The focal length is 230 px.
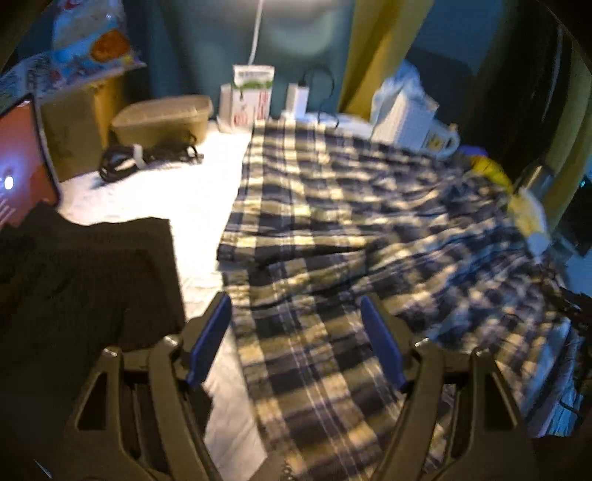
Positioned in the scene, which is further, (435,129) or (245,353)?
(435,129)

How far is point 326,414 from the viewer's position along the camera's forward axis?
4.44 inches

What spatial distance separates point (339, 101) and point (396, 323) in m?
0.47

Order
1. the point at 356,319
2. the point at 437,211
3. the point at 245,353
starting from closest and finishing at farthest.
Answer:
1. the point at 245,353
2. the point at 356,319
3. the point at 437,211

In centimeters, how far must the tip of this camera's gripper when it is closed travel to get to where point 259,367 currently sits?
5.4

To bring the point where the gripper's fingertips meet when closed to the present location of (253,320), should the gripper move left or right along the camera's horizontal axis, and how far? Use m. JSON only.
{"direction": "left", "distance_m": 0.028}

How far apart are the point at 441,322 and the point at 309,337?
0.375 ft

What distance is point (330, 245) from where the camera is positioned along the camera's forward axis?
0.632ft

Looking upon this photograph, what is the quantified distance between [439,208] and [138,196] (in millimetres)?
375

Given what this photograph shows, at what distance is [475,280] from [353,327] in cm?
17.4

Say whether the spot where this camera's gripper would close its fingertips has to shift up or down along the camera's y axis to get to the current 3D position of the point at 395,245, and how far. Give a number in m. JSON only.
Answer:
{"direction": "up", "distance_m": 0.030}

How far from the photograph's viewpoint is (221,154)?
0.977 ft

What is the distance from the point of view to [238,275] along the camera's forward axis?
0.17m

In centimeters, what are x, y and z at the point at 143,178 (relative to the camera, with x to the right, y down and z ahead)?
(-19.3, -7.9, 23.7)

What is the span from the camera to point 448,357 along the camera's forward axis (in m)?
0.06

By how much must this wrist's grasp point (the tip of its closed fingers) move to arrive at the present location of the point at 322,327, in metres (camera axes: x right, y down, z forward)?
(0.021, 0.028, 0.023)

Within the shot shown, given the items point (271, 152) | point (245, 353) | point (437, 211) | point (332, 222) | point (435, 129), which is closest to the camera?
point (245, 353)

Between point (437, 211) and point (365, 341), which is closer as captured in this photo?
point (365, 341)

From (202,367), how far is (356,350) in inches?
4.54

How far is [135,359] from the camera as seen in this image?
0.06m

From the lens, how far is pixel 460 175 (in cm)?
32.4

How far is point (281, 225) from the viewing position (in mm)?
208

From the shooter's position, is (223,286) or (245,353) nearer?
(245,353)

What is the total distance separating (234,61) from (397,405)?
50.0 cm

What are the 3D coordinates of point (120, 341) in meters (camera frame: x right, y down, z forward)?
(-0.114, 0.067, 0.106)

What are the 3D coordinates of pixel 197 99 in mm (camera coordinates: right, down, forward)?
(-164, -239, 307)

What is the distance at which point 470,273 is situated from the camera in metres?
0.20
